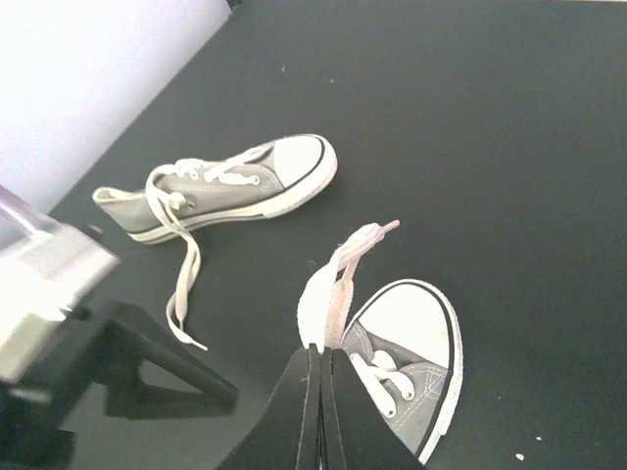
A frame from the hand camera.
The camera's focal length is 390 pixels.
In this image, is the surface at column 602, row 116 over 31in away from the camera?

no

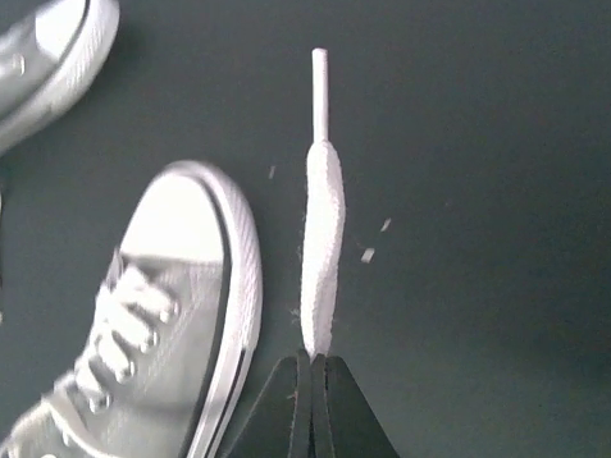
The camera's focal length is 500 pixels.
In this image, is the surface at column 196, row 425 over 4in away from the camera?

yes

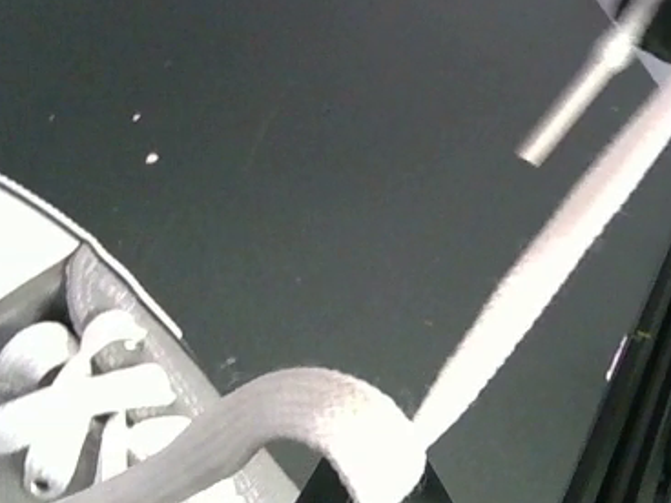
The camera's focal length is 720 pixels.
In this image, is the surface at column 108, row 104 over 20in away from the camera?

no

